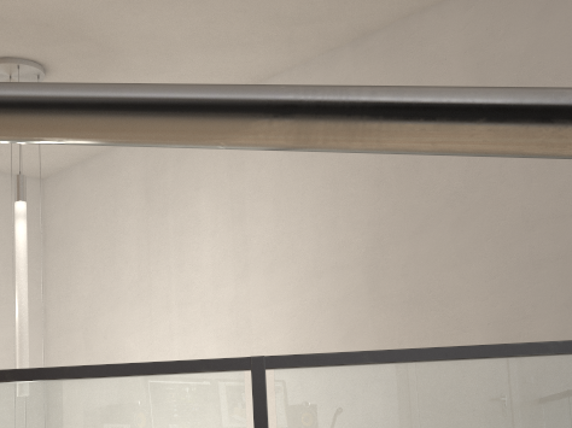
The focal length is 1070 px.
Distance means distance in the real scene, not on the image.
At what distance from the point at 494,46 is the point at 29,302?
3.88 meters

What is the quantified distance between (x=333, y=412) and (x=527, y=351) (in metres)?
0.75

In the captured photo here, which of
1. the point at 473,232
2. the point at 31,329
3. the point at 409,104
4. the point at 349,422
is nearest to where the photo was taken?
the point at 409,104

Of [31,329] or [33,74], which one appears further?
[31,329]

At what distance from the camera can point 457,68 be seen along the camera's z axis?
504cm

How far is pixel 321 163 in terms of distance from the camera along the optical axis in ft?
18.4

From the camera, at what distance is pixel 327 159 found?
558cm

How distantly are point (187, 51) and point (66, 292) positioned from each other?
2.41 meters

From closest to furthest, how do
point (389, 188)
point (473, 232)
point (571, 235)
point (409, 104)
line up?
point (409, 104) < point (571, 235) < point (473, 232) < point (389, 188)

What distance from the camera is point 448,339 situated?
488 cm

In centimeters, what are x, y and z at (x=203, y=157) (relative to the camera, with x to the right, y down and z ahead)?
(-49, -33, 632)

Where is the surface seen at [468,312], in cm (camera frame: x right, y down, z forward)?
(81, 44, 482)

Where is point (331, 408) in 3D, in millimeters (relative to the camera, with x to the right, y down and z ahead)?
(169, 725, 3978)

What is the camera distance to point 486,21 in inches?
195

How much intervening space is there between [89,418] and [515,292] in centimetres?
190

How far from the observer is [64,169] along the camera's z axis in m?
7.43

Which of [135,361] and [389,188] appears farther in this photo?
[135,361]

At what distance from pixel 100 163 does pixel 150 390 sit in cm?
334

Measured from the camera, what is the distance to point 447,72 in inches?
200

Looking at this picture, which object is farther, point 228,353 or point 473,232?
point 228,353

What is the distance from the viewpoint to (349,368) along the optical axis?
13.2 ft

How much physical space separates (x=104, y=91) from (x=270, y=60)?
555cm

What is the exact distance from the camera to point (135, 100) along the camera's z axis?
0.24 meters
